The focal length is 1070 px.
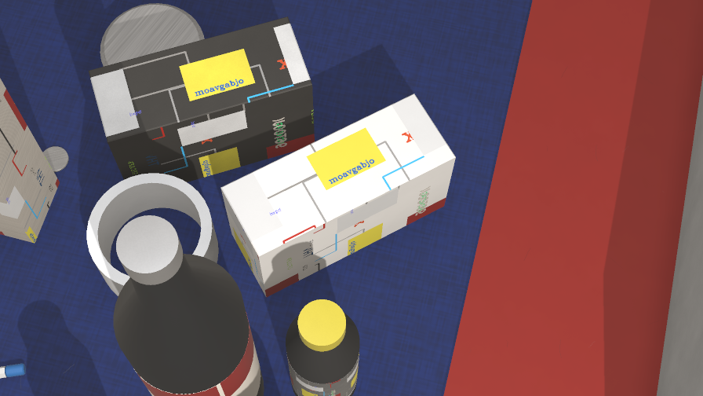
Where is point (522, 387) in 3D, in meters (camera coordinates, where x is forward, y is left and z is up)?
(1.498, -0.238, -0.265)

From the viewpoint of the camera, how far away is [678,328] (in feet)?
4.807

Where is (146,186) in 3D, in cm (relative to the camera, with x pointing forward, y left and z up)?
(81.2, 15.5, 0.9)

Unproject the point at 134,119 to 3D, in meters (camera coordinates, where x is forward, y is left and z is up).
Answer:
(0.768, 0.155, 0.056)

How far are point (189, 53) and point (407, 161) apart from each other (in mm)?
180

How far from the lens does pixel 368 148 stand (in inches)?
30.43

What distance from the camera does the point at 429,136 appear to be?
77.7cm

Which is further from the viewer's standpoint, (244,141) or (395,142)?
(244,141)

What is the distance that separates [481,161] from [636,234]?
0.792 metres

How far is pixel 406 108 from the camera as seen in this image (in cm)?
78.6

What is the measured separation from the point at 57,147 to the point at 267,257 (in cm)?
23.1

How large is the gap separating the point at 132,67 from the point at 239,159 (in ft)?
0.388

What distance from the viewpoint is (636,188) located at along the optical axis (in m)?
1.622

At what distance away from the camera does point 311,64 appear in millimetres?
905

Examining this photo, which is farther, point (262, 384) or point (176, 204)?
point (176, 204)

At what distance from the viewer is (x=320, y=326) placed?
665 millimetres

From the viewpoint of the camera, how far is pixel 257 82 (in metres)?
0.782

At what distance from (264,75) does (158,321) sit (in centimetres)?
26.5

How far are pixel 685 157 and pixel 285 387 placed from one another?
1.037 meters

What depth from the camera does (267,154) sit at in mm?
861

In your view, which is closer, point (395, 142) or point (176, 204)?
point (395, 142)
